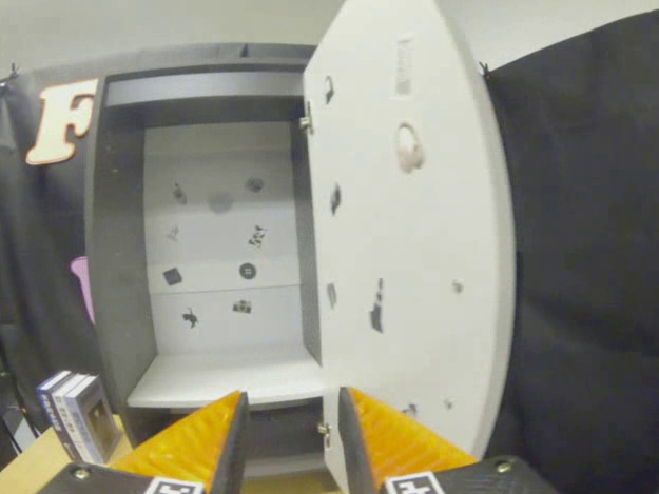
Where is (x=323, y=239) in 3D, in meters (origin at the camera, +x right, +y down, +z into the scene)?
(-0.009, -0.012, 0.491)

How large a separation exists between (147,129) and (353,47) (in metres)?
0.610

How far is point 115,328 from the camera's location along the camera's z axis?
45.6 centimetres

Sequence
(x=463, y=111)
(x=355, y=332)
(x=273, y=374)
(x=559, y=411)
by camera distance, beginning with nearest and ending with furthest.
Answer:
(x=463, y=111) → (x=355, y=332) → (x=273, y=374) → (x=559, y=411)

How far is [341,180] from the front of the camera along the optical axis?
0.407m

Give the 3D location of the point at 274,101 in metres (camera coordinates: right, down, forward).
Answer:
(-0.089, -0.291, 0.546)

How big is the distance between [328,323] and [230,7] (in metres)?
1.930

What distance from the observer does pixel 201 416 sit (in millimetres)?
112

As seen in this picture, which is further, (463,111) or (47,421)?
(47,421)

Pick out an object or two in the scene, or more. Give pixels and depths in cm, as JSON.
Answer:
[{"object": "printed label", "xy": [79, 414], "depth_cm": 53.5}, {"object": "cabinet", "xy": [119, 287], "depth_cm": 50.6}, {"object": "white shelf", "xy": [231, 378], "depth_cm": 56.3}]

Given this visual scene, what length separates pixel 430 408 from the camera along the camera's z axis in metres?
0.239

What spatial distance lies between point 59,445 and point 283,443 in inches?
26.77

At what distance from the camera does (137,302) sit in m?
0.590

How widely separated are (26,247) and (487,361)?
3.665ft

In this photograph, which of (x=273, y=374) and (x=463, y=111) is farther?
(x=273, y=374)

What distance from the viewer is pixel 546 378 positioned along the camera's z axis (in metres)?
0.947

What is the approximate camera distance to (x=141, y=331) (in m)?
0.590

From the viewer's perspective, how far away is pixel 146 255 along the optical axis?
0.692m
